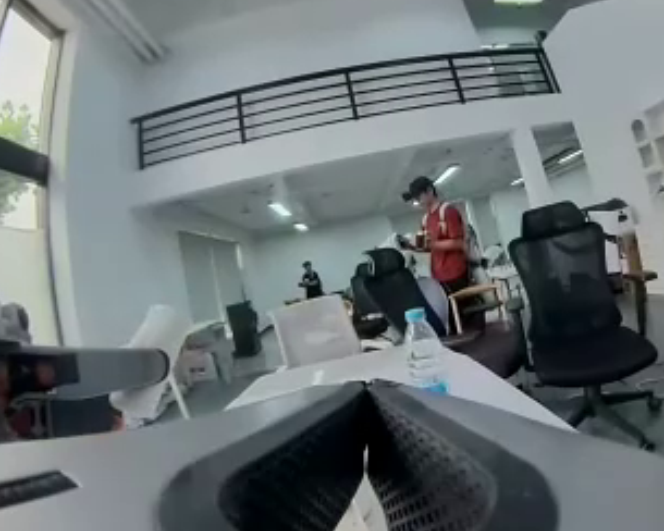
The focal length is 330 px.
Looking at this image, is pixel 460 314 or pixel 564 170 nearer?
pixel 460 314

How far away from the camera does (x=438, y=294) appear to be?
2.203 m

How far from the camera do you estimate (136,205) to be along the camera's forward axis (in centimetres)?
359.4

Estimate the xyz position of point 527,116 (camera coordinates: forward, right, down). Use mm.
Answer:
(3363, 2437, -1812)

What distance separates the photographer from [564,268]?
144.7 cm

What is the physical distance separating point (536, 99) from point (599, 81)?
33.16 inches

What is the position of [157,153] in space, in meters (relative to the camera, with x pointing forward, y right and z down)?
(3.677, -2.166, -1.301)

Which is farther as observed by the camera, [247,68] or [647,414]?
[247,68]

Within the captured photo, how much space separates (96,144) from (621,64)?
5.731 m

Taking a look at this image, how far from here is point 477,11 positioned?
3685 millimetres

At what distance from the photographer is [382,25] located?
11.357 feet

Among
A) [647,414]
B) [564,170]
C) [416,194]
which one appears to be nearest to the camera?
[647,414]

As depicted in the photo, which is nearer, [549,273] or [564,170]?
[549,273]

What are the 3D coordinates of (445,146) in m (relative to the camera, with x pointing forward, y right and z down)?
(3.702, 1.392, -1.449)

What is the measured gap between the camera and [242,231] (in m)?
5.320

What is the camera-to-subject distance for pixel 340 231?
5.274m

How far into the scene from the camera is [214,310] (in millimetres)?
5032

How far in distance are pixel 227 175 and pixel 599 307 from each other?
3.546 meters

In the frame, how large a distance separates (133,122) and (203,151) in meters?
1.102

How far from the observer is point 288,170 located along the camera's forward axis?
138.64 inches

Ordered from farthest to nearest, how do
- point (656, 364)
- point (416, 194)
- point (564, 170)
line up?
point (564, 170)
point (416, 194)
point (656, 364)

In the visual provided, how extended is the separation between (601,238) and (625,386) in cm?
79.2

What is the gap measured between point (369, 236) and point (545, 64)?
3754mm
